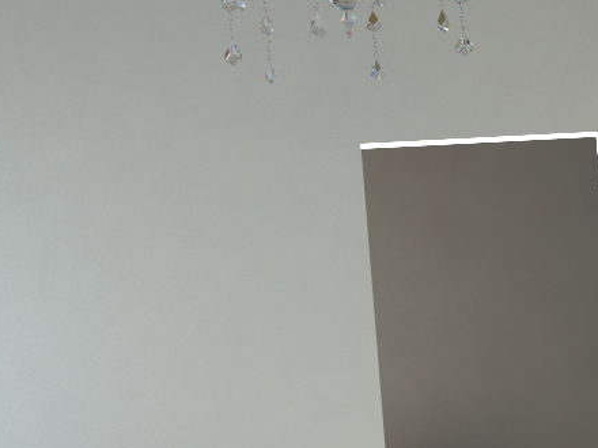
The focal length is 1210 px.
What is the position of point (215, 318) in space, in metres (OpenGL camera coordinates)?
(-0.27, -0.31, -3.88)

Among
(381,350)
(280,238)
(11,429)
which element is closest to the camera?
(11,429)

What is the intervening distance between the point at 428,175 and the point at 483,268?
513 millimetres

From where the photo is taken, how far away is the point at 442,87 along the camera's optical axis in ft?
13.6

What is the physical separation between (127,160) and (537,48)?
1470 mm

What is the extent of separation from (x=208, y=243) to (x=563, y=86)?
135cm

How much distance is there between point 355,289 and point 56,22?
1306mm

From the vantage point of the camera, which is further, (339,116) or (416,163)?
(416,163)

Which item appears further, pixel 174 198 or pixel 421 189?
pixel 421 189

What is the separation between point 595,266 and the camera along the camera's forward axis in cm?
597

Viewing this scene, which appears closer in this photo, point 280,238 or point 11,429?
point 11,429

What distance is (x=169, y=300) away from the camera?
12.6 ft

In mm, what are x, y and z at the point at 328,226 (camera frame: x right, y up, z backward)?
(95, -7, -3997)

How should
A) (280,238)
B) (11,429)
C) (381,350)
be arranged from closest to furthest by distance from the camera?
(11,429) → (280,238) → (381,350)

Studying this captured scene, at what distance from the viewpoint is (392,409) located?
5675 mm

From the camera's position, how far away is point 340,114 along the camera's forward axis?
13.3ft

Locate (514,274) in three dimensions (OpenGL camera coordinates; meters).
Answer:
(1.03, -0.25, -5.87)

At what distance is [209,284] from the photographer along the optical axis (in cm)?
389

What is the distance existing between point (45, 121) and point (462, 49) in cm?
204

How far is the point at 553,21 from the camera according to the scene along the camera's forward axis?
4.25 m

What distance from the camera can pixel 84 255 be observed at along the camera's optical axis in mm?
3805

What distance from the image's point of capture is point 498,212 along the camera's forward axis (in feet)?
19.3

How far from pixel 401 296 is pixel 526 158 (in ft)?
3.04
